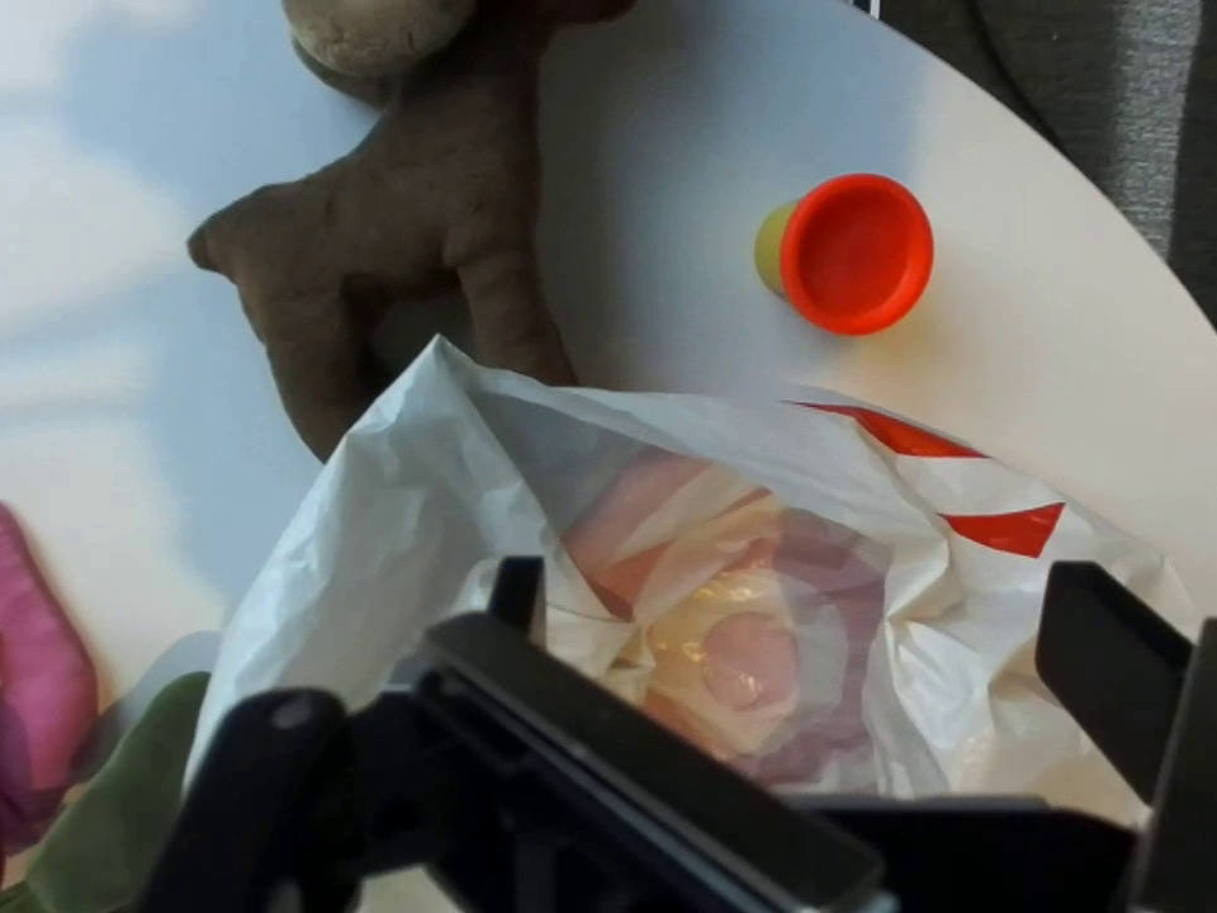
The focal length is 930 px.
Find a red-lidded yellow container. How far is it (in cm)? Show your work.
Position in the image: (848, 254)
Edges: (783, 296), (926, 215)
Span in the image = sqrt((926 - 783)^2 + (296 - 215)^2) = 164 px
Actual span ≈ 5.3 cm
Distance = focal length * actual span / span in the image = 930 * 5.3 / 164 = 30.1 cm
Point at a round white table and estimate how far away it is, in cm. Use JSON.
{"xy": [1074, 304], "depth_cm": 38.2}
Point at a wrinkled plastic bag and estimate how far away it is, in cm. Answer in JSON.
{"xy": [396, 539], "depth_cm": 27.7}
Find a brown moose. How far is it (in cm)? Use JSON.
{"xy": [415, 209], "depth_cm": 27.5}
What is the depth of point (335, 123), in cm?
32.0
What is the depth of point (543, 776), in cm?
9.2
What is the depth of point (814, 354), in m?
0.367
